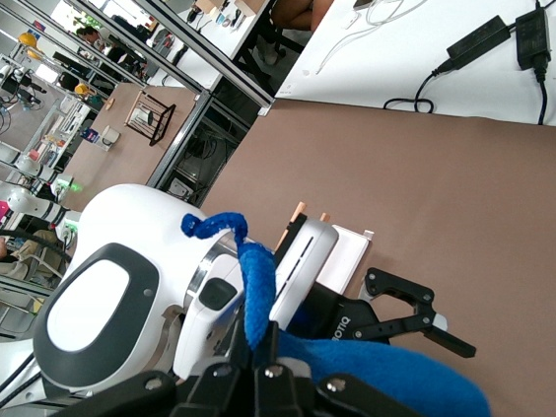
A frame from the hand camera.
Depth to pixel (98,235), please. Answer: About 33.7 centimeters
Depth to pixel (469,377), please. Answer: About 51.6 centimeters
Depth to pixel (482,77), please. Answer: About 71.8 centimeters
Depth to pixel (530,103), please. Answer: About 62.5 centimeters
Depth to pixel (356,104), please. Answer: About 96.0 centimeters
Depth to pixel (510,148), please. Answer: About 61.8 centimeters
Depth estimate for pixel (447,260), please. Answer: About 61.1 centimeters
